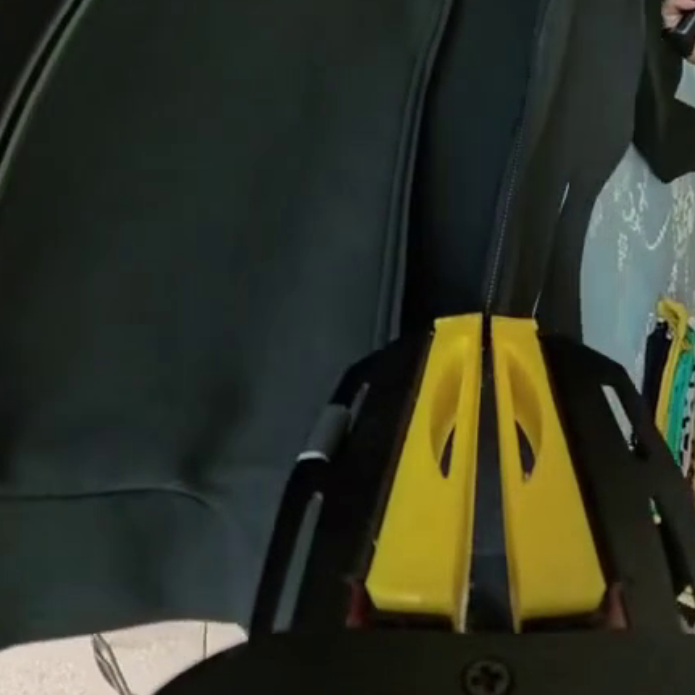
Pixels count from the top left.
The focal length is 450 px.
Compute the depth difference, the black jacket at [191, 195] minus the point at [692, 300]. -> About -60 centimetres.
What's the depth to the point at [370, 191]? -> 24 centimetres or so.
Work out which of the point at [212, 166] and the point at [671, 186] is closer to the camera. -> That would be the point at [212, 166].
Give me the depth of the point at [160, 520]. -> 19 centimetres or so.
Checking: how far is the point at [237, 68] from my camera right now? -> 19 centimetres, roughly.
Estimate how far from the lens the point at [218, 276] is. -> Its depth is about 20 centimetres.
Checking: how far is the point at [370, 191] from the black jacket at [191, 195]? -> Best guess: 10 centimetres.
